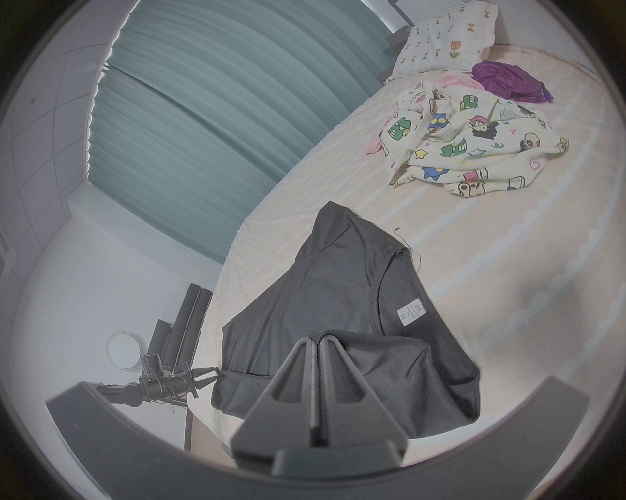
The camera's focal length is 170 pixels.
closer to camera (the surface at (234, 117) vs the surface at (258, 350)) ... The surface at (258, 350).
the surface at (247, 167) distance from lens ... 145.3 centimeters.
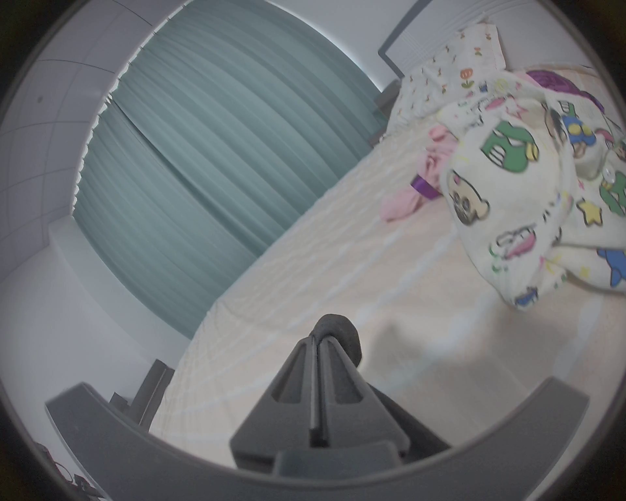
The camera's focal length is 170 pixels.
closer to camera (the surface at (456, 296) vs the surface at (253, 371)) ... The surface at (456, 296).
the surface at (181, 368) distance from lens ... 57.4 centimeters.
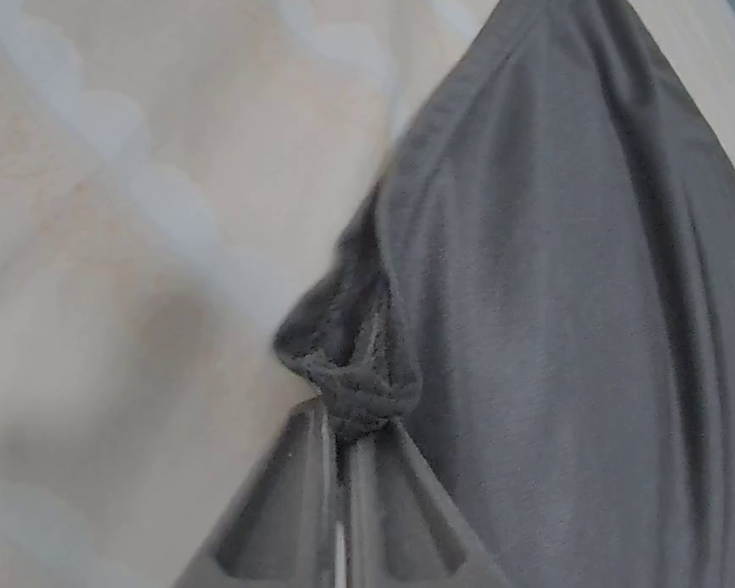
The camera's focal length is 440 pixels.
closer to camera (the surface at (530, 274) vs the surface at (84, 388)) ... The surface at (84, 388).
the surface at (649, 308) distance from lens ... 20.2 centimeters.
